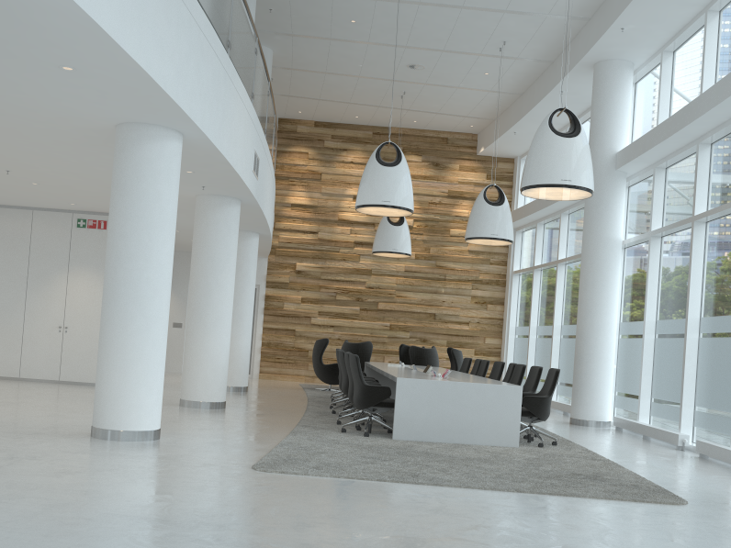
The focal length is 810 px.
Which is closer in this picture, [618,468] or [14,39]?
[14,39]

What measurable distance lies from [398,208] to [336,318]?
364 inches

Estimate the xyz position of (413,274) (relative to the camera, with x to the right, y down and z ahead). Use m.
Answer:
(1.24, 0.01, 20.95)

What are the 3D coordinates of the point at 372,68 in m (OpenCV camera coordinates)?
(0.14, -4.17, 16.88)

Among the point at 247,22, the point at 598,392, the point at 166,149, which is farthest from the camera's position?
the point at 598,392

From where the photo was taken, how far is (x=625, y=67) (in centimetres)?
1382

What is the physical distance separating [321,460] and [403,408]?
7.29 ft

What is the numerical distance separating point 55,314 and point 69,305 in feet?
0.96

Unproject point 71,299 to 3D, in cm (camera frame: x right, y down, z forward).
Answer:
(-523, 46, 1455)

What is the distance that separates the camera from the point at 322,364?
17444 millimetres

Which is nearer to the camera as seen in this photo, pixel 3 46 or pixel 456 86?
pixel 3 46

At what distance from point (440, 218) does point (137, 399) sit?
46.2ft

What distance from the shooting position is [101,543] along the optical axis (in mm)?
4092

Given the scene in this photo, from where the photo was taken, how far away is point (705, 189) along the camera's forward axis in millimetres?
11308

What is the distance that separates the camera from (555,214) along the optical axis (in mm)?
18052

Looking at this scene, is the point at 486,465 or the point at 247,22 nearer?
the point at 486,465

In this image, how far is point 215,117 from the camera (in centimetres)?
874

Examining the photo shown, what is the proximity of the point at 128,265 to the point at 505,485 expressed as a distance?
413 centimetres

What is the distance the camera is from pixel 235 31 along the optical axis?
9.77m

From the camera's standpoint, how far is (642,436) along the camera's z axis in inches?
481

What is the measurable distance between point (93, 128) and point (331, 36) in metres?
7.75

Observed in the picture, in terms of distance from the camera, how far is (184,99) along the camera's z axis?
7.51m

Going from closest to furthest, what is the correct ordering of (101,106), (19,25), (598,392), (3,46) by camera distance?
(19,25) < (3,46) < (101,106) < (598,392)
